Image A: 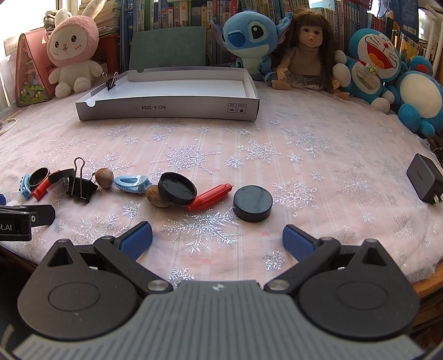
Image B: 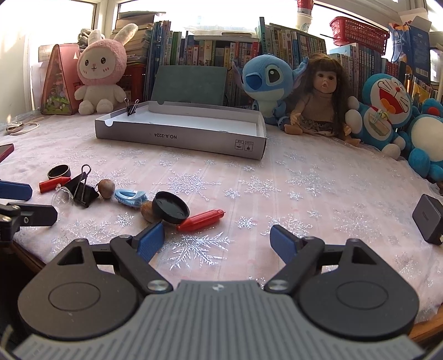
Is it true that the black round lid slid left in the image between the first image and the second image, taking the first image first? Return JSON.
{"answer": "yes"}

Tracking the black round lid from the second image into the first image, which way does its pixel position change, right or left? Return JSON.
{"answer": "right"}

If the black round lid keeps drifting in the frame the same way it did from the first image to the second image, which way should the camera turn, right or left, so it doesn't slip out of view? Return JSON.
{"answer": "left"}

